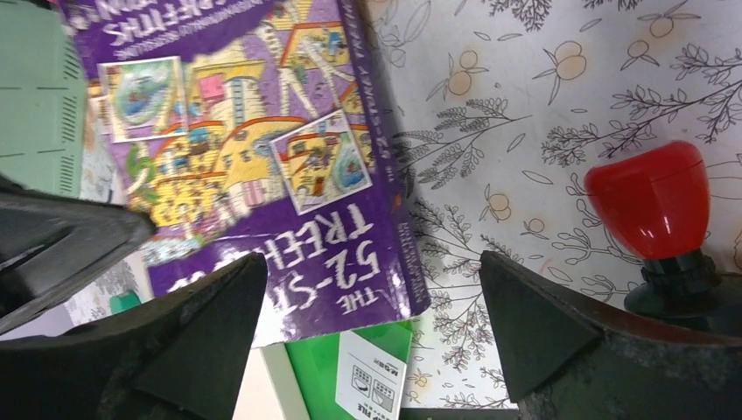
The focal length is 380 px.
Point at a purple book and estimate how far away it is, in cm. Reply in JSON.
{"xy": [233, 87], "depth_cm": 18.1}
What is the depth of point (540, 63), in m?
0.159
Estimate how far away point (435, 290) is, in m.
0.219
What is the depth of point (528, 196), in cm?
17.6
